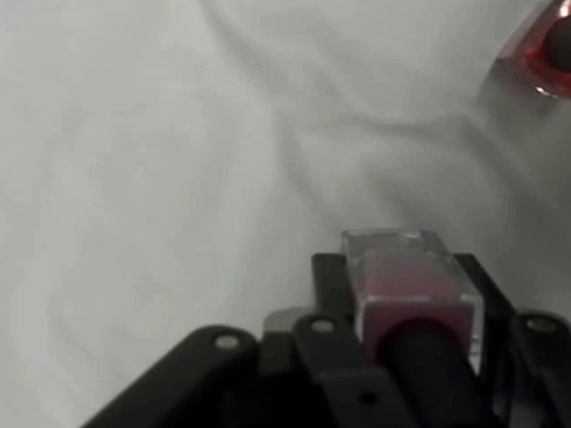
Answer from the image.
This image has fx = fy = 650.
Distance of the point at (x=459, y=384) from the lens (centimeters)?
I'd say 12.2 cm.
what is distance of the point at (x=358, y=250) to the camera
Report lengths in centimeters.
Somewhere near 16.8 cm.
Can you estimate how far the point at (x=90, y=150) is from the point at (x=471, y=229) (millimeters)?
167 mm or so.
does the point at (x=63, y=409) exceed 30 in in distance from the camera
no
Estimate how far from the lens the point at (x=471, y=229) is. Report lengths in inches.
Roughly 10.3 in.
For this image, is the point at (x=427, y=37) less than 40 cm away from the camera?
yes
